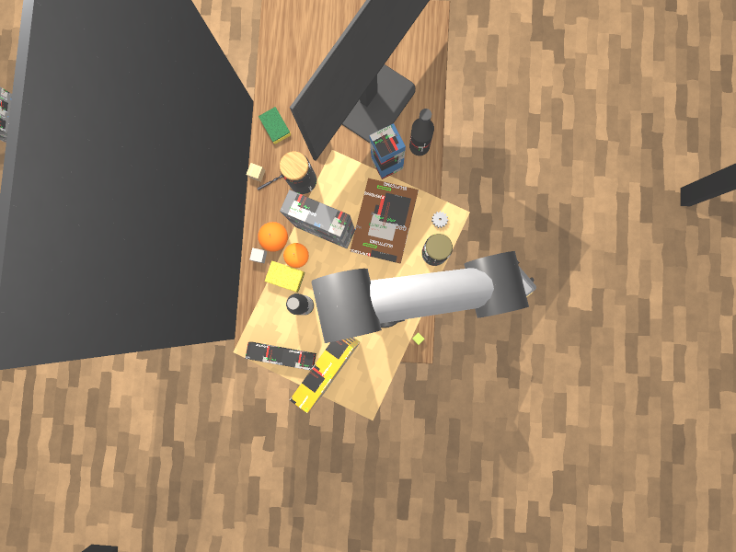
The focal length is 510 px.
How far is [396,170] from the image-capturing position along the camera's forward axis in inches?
57.83

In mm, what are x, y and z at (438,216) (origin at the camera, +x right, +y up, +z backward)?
(201, 169, -1458)

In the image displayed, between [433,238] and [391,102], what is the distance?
17.90 inches

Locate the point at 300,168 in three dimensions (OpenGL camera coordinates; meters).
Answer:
(-0.178, 0.282, -1.343)

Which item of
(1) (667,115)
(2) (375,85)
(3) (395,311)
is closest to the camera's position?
(3) (395,311)

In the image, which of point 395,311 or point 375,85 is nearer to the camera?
point 395,311

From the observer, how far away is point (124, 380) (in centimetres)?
235.2

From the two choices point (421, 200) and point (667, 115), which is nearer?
point (421, 200)

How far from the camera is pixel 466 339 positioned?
7.584 ft

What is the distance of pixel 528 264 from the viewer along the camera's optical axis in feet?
7.64

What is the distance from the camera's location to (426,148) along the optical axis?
144.0 centimetres

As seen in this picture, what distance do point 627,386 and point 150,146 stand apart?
213.1cm

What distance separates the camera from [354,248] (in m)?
1.46

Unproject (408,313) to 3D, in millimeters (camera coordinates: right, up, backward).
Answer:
(59, -55, -747)

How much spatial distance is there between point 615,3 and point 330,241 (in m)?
1.99

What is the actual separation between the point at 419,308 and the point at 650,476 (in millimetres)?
2060

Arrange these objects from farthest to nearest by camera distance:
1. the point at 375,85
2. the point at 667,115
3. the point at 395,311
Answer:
the point at 667,115 → the point at 375,85 → the point at 395,311

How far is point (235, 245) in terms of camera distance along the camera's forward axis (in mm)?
2226

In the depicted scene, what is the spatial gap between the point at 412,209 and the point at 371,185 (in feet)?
0.45

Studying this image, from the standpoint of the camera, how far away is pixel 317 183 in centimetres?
149.5

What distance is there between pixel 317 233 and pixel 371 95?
1.420 ft

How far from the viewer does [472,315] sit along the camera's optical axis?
232.0cm

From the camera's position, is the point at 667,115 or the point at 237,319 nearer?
the point at 237,319
